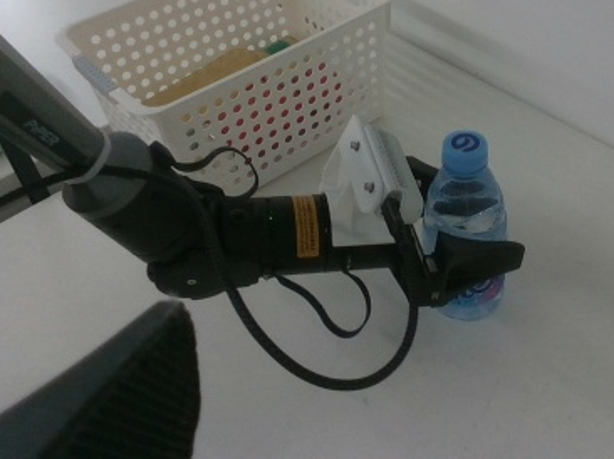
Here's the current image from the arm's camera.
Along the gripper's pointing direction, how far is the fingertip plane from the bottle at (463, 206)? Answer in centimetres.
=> 37.3
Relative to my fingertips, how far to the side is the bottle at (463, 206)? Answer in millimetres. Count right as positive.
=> +44
